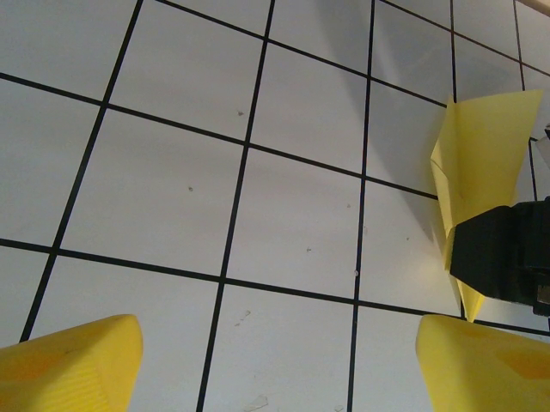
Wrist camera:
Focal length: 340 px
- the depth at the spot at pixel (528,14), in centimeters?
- 42.5 centimeters
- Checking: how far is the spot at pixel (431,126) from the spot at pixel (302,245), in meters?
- 0.181 meters
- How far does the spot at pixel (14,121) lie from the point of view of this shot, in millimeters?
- 205 millimeters
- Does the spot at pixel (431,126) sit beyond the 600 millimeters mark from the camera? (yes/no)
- No
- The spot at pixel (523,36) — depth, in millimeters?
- 408 millimeters
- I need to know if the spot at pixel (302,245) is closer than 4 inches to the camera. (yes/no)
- No
